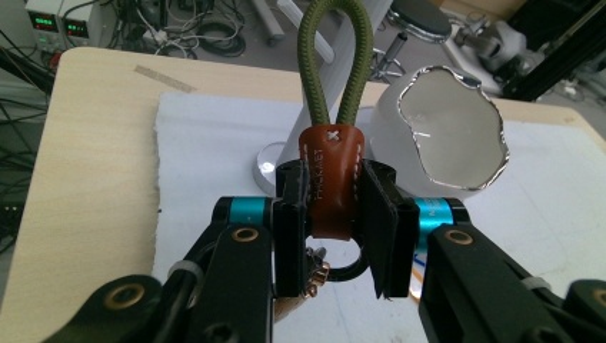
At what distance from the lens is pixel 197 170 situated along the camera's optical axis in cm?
27.5

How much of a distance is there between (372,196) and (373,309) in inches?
8.07

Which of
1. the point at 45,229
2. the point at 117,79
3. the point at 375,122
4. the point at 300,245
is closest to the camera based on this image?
the point at 300,245

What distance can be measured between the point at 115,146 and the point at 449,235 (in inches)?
11.63

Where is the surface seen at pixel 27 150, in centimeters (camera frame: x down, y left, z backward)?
(-5.4, 71.7, -80.2)

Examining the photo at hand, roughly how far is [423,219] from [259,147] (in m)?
0.25

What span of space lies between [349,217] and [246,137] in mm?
234

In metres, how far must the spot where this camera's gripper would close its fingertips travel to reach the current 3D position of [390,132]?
0.18

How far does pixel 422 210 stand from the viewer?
0.266ft

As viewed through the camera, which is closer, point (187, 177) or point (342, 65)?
point (342, 65)

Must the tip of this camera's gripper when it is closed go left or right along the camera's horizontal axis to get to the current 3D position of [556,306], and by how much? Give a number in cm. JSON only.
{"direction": "right", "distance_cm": 3.8}

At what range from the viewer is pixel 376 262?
8.5 centimetres

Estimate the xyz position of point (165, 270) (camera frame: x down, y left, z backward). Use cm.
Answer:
(7.1, 9.9, -22.2)

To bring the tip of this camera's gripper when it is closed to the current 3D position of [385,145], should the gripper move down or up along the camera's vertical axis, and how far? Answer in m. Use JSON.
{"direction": "up", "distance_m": 0.032}

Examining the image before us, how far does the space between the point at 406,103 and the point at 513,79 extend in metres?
2.22

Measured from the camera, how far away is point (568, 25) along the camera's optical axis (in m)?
2.57

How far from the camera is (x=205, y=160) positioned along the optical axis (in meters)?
0.28

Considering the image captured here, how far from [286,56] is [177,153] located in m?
1.35

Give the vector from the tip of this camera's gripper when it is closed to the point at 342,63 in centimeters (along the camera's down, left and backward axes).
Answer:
(-7.5, -1.5, -8.2)

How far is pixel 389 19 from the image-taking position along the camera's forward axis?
1217 mm

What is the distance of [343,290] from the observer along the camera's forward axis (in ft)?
0.85

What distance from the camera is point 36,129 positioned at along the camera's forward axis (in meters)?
0.84

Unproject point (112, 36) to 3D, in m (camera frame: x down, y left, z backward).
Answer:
(-0.510, 0.721, -1.160)

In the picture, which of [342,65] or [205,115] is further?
[205,115]

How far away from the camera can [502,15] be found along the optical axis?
2.67 metres

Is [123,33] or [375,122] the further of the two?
[123,33]

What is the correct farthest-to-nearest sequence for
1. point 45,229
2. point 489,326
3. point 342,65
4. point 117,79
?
1. point 117,79
2. point 45,229
3. point 342,65
4. point 489,326
